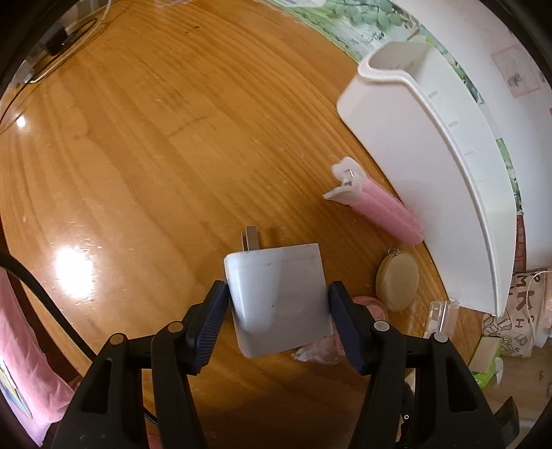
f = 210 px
Q: The spot at pixel (122, 266) is how far from the camera?
A: About 109 mm.
Q: Which lies at a shorter distance from the camera: the spot at pixel (196, 62) or the spot at pixel (275, 311)?
A: The spot at pixel (275, 311), I think.
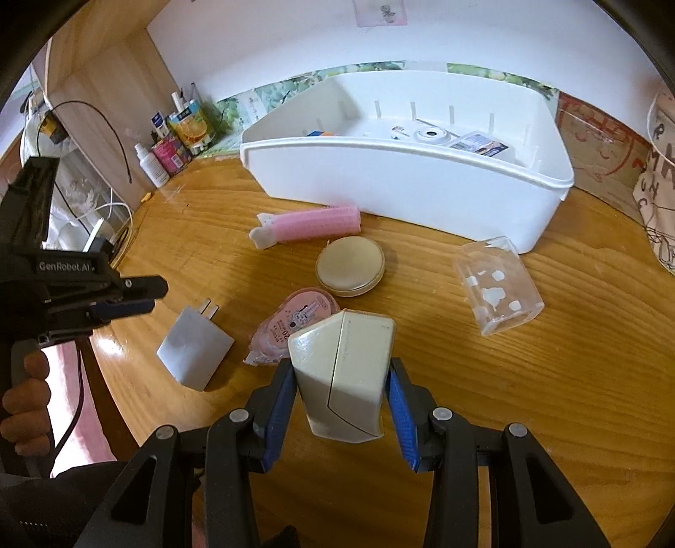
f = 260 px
Q: The spot at pixel (397, 339) is how far from the camera?
A: About 173 mm.
Q: Which lies at a shorter distance from the camera: the spot at pixel (417, 202) or the spot at pixel (392, 450)?
A: The spot at pixel (392, 450), I think.
